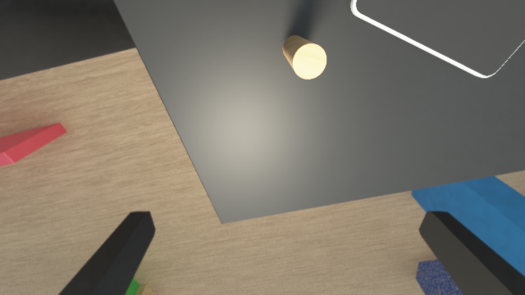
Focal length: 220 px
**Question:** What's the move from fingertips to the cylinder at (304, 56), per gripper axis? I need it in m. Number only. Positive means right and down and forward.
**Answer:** [0.016, -0.051, 0.084]

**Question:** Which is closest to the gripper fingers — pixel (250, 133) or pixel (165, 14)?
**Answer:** pixel (250, 133)

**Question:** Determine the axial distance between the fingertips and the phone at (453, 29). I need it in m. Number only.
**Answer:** 0.150

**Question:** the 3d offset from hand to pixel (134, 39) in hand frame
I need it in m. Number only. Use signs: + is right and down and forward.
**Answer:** [-0.124, -0.058, 0.157]

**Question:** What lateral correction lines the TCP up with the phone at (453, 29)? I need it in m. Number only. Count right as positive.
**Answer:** 0.152

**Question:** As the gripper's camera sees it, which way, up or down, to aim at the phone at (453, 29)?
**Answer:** up

